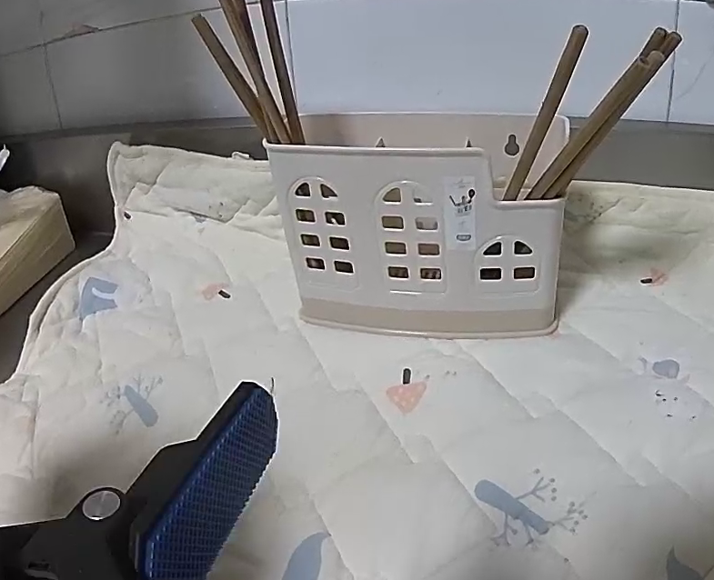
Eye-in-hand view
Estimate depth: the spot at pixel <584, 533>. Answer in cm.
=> 24.8cm
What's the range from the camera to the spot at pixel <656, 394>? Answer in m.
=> 0.314m
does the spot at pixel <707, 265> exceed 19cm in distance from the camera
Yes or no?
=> yes
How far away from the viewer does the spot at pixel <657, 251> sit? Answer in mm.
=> 413mm
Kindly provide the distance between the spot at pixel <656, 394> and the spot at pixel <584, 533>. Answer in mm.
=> 116mm
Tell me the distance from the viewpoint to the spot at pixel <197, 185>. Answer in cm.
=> 51.0cm
